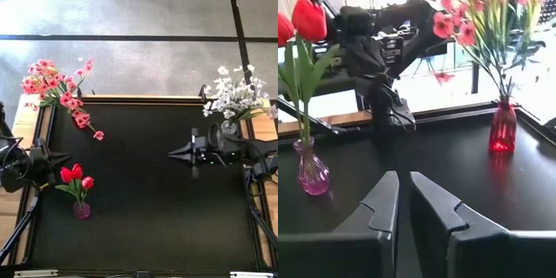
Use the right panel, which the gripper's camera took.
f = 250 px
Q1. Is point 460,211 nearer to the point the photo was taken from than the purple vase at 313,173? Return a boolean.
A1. true

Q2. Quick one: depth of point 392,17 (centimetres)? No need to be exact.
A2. 47 centimetres

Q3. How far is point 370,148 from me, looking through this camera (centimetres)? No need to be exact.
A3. 61 centimetres

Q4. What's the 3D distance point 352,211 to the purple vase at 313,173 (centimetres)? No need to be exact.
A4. 10 centimetres

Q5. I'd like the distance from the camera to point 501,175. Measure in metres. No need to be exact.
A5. 0.51 metres

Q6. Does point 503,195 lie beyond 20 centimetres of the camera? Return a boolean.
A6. true

